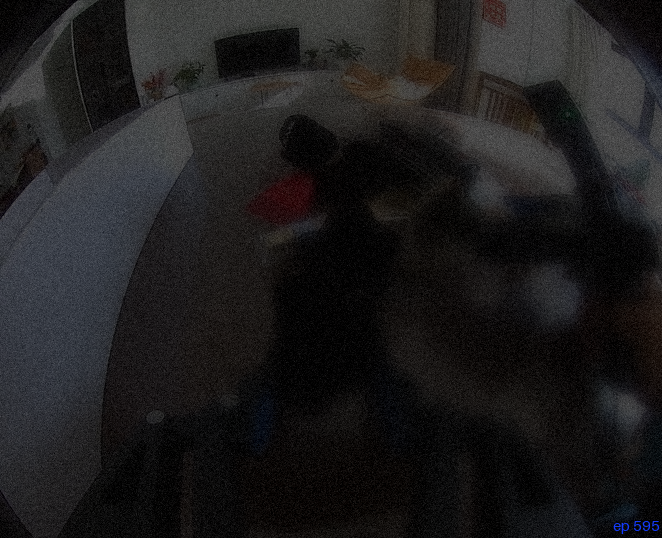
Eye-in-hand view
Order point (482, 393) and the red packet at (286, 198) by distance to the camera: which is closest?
Point (482, 393)
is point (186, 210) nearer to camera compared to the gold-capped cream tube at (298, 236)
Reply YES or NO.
NO
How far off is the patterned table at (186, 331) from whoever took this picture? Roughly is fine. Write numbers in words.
Fifteen centimetres
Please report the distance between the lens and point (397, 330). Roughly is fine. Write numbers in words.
Fourteen centimetres
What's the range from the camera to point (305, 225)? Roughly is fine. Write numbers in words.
Sixteen centimetres
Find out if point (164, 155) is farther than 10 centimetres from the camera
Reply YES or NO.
YES
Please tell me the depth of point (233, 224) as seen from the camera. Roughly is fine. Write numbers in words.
Twenty-one centimetres
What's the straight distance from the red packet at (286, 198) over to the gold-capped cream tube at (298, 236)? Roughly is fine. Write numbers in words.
Four centimetres
